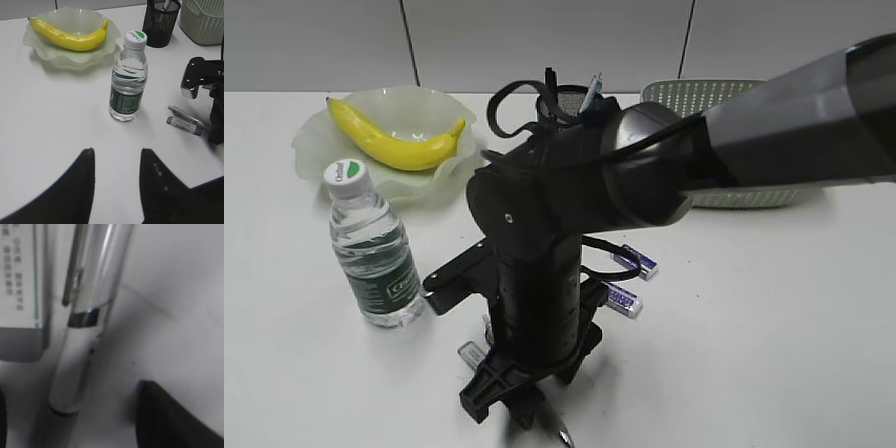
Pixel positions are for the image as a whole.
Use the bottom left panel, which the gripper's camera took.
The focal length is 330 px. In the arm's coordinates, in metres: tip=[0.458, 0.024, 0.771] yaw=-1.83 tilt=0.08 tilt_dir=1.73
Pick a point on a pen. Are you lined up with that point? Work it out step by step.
Pen: at (75, 367)
Where the gripper would land: (73, 410)
Error right in the picture ~ 0.001 m
Error up in the picture ~ 0.022 m
Picture right, in the arm's axes = (cos(yaw), sin(yaw)) = (cos(-1.83), sin(-1.83)) = (-0.256, -0.967)
Picture up, in the arm's axes = (-sin(yaw), cos(yaw)) = (0.967, -0.256)
Move = error right * picture right + error up * picture up = 0.001 * (-0.256, -0.967) + 0.022 * (0.967, -0.256) = (0.021, -0.007) m
Goal = tip + move = (0.458, 0.024) + (0.021, -0.007) = (0.479, 0.017) m
Distance to move = sqrt(0.021**2 + (-0.007)**2) = 0.022 m
Lined up (within 0.02 m)? 0.022 >= 0.02, so no
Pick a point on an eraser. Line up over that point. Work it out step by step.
Eraser: at (16, 274)
Where the gripper would land: (73, 410)
Error right in the picture ~ -0.015 m
Error up in the picture ~ 0.053 m
Picture right, in the arm's axes = (cos(yaw), sin(yaw)) = (cos(-1.83), sin(-1.83)) = (-0.256, -0.967)
Picture up, in the arm's axes = (-sin(yaw), cos(yaw)) = (0.967, -0.256)
Move = error right * picture right + error up * picture up = -0.015 * (-0.256, -0.967) + 0.053 * (0.967, -0.256) = (0.055, 0.001) m
Goal = tip + move = (0.458, 0.024) + (0.055, 0.001) = (0.513, 0.025) m
Distance to move = sqrt(0.055**2 + 0.001**2) = 0.055 m
Lined up to begin with (within 0.02 m)? 0.055 >= 0.02, so no
